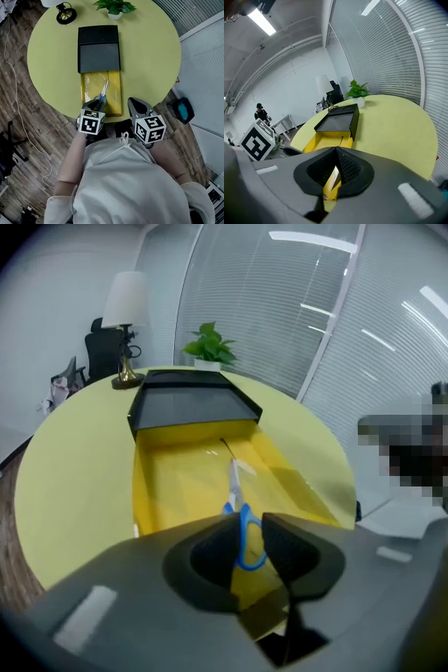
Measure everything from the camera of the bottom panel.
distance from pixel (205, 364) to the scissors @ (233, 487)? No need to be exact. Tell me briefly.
Around 43 cm.
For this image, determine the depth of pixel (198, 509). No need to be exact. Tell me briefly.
Close to 16 cm.
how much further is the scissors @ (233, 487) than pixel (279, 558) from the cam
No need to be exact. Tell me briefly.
Around 11 cm, I think.
